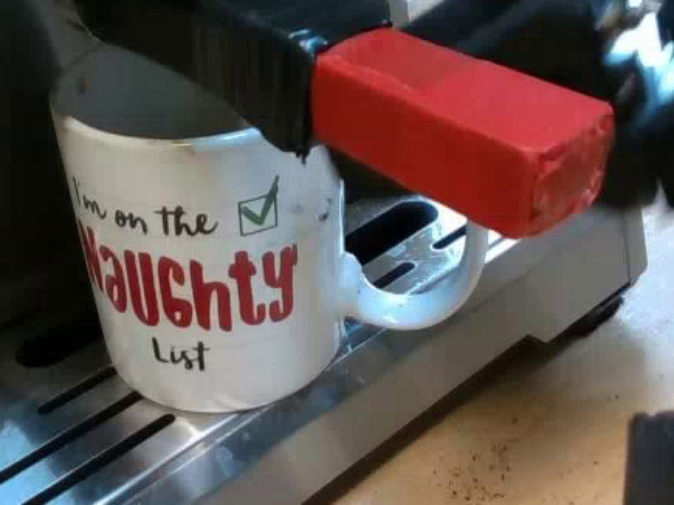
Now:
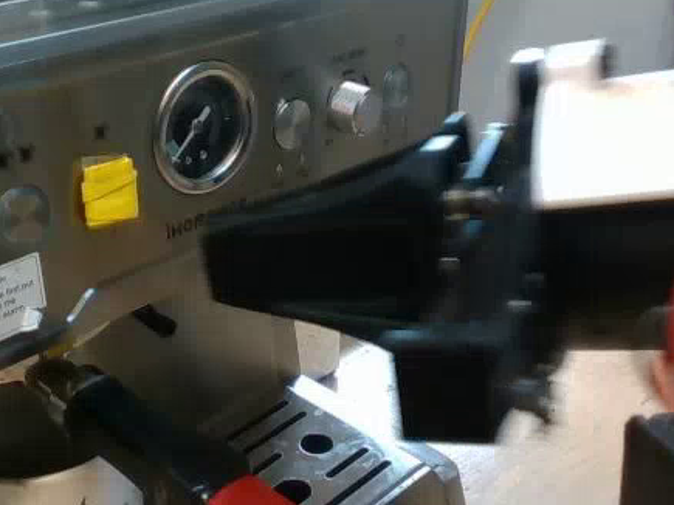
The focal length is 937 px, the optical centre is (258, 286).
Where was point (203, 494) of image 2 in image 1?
[308, 45]
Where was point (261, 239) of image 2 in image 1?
out of view
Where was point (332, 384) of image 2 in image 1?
hidden
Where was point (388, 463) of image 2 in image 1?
hidden
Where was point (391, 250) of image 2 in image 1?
out of view
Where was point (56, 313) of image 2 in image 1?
out of view
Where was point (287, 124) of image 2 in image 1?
out of view
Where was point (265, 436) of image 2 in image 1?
hidden
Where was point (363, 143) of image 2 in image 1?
out of view
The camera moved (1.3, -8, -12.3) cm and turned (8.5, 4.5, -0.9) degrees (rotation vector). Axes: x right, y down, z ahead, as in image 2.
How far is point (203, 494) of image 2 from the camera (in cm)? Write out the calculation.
Match in image 1: (308, 45)
Lens distortion: small
Corrected for the turn = (308, 45) rotated by (-8.5, -4.5, 0.9) degrees = (236, 189)
Disparity in y = 189 - 494 = -305 px
Pixels from centre = 189 - 286 = -97 px
Depth = (focal length * move down - pixels from centre * move ahead) / disparity = (937 * (-8) - (-97) * (-12.3)) / (-305) = (-7496 - 1193.1) / (-305) = -8689.1 / (-305) = 28.5 cm
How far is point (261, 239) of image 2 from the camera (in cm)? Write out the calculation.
Match in image 1: out of view, so can't triangulate
Depth ~ 23.2 cm
